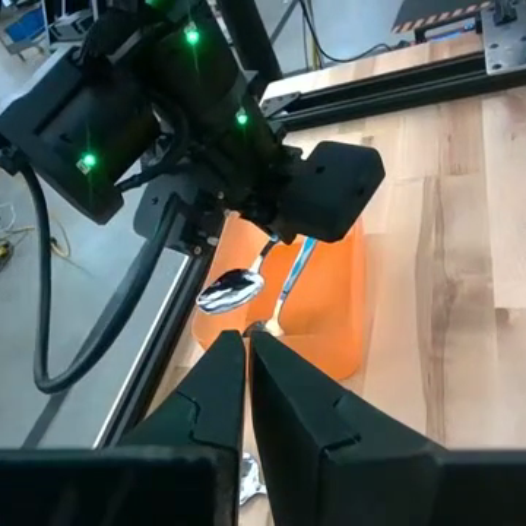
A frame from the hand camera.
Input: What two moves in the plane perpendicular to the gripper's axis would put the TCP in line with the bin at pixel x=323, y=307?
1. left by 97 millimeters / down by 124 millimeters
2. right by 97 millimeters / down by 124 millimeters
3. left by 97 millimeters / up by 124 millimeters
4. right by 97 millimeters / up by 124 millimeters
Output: 2
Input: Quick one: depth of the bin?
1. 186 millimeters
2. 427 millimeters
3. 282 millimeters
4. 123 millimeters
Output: 2
